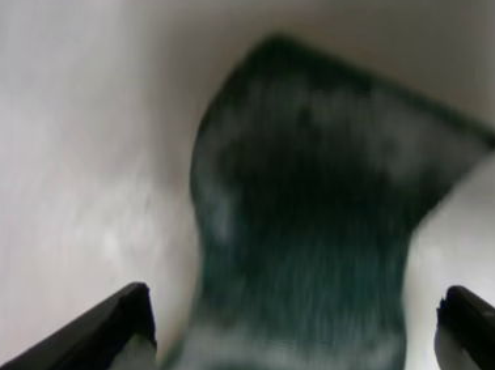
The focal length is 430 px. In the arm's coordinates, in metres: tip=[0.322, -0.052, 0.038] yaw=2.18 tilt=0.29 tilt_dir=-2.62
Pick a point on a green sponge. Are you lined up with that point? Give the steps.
Green sponge: at (307, 222)
Spot straight below the gripper: (291, 272)
Gap right in the image ~ 0.003 m
Gap up in the image ~ 0.014 m
Image right, in the arm's axes = (cos(yaw), sin(yaw)) = (cos(2.18), sin(2.18)) = (-0.572, 0.820)
Image up, in the arm's axes = (-sin(yaw), cos(yaw)) = (-0.820, -0.572)
Move = gap right * image right + gap up * image up = 0.003 * (-0.572, 0.820) + 0.014 * (-0.820, -0.572) = (-0.013, -0.006) m
Goal = tip + move = (0.322, -0.052) + (-0.013, -0.006) = (0.309, -0.058) m
Distance to move = sqrt((-0.013)**2 + (-0.006)**2) = 0.014 m
Lined up (within 0.02 m)? 0.014 < 0.02, so yes
